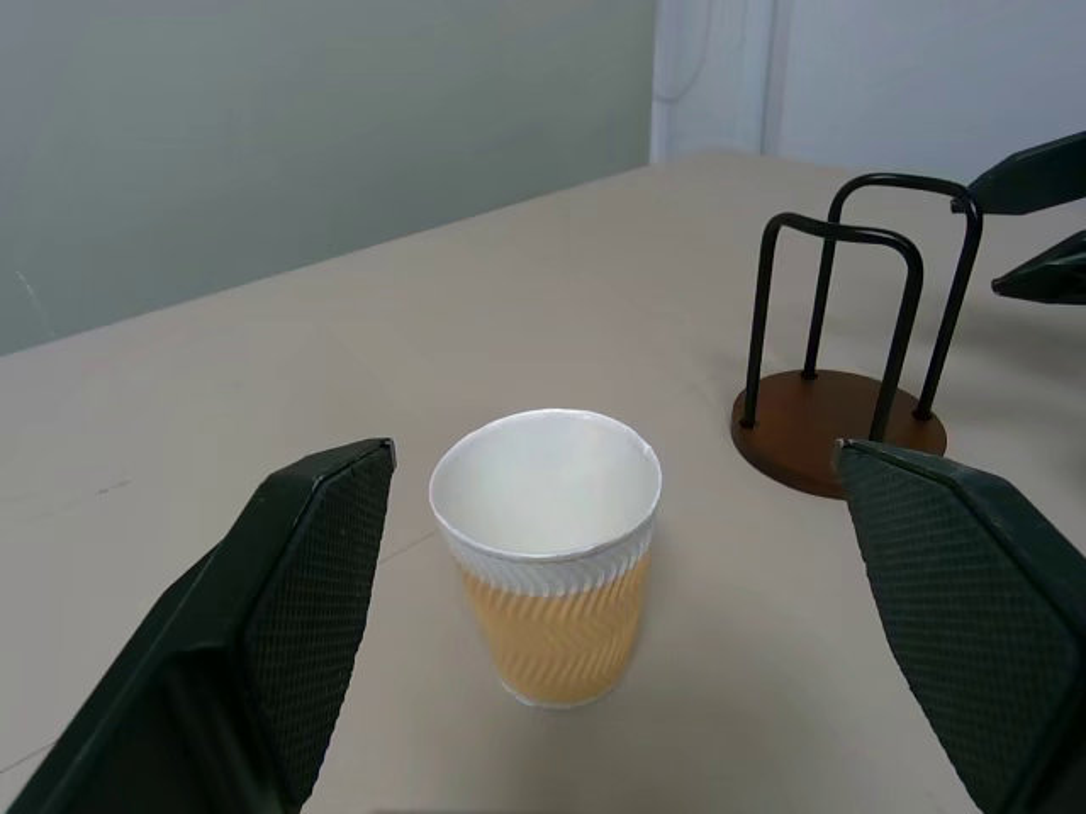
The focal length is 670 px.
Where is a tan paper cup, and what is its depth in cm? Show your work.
Position in the image: (545, 499)
Edges: (517, 414), (621, 674)
Apparent size = sqrt((621 - 517)^2 + (674 - 414)^2) = 280 px
Physical size: about 9.9 cm
Distance from the camera = focal length * physical size / apparent size = 670 * 9.9 / 280 = 23.7 cm
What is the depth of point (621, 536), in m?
0.182
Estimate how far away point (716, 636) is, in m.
0.252
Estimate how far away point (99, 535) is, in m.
0.329
